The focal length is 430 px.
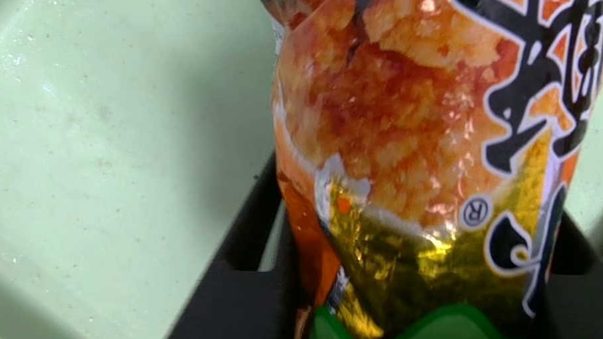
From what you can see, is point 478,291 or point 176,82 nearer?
point 478,291

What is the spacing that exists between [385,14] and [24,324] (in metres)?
0.152

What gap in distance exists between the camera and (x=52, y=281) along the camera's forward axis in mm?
150

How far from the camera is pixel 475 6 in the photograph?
0.192 ft

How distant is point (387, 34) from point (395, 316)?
4.4 centimetres

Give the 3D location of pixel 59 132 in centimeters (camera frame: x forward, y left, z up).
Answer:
(13.9, 7.2, 1.1)

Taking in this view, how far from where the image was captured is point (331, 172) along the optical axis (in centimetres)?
6.9

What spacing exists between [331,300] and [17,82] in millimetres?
117

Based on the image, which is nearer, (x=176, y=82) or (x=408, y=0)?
(x=408, y=0)

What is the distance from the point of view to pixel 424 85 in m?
0.061

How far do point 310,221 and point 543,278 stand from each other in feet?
0.141

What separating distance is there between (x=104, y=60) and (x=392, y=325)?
0.112 metres

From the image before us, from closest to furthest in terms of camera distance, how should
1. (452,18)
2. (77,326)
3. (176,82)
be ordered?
(452,18) → (176,82) → (77,326)

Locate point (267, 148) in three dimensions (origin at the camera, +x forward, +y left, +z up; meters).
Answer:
(0.134, 0.010, 0.006)

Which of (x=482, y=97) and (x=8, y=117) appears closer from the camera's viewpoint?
(x=482, y=97)

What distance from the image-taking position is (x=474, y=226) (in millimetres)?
64

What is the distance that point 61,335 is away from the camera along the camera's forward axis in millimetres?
153

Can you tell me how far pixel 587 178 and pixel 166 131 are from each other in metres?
0.132

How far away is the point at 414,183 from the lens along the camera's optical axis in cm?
6.3

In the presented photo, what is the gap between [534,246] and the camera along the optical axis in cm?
6.7

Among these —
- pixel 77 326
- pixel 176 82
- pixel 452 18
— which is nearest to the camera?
pixel 452 18

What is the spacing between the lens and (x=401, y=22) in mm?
61

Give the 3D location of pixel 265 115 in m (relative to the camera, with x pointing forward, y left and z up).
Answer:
(0.132, 0.010, 0.016)
